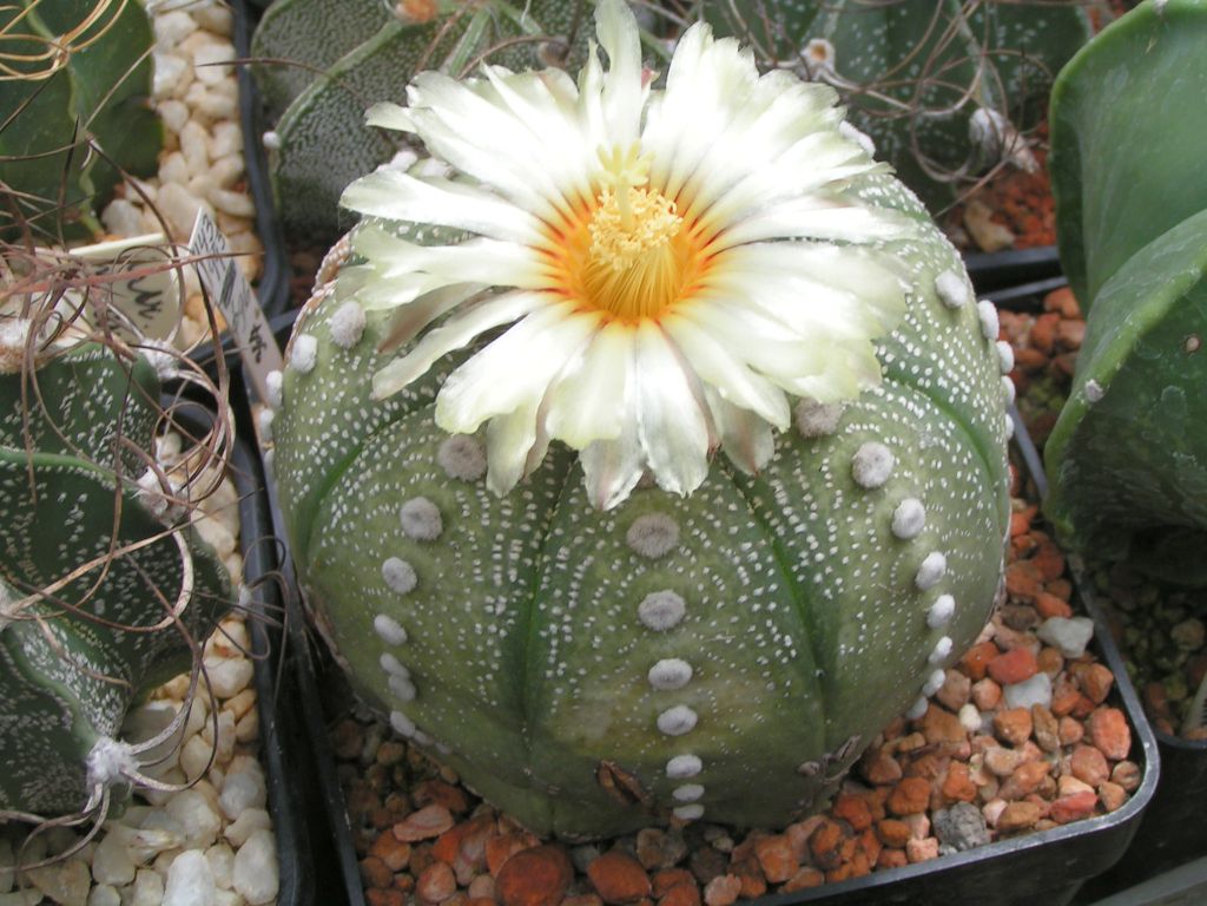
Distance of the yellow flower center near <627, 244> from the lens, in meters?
0.241m
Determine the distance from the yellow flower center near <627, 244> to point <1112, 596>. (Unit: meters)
0.130m
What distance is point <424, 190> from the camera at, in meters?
0.248m
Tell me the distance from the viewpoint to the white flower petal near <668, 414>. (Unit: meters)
0.232m
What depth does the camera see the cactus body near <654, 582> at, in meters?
0.247m
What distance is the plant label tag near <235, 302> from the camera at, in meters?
0.302m
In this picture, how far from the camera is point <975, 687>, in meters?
0.320m
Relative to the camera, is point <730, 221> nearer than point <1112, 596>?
yes
